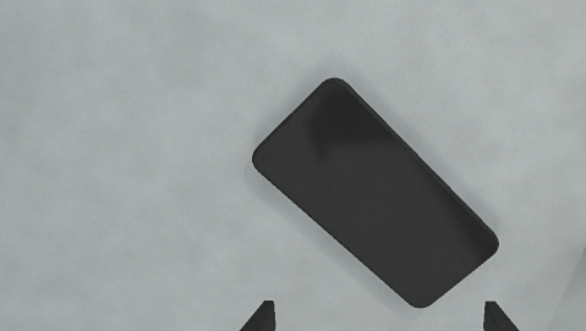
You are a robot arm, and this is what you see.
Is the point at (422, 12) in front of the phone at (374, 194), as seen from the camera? yes
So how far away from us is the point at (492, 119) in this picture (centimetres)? 21.3 cm
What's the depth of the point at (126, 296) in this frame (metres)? 0.299 m
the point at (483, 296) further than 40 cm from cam no
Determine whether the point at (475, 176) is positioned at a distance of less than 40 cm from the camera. yes
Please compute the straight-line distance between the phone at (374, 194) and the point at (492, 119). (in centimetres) 8.3 cm
